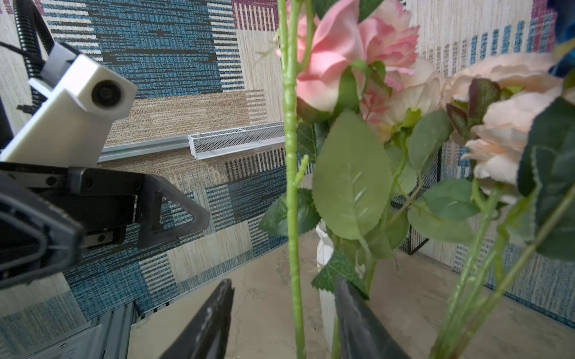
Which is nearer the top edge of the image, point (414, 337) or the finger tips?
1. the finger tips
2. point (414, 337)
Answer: 1
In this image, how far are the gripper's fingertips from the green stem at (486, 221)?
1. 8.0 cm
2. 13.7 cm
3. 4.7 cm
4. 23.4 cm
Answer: 2
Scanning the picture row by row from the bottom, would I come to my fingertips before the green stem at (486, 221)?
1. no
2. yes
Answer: 2
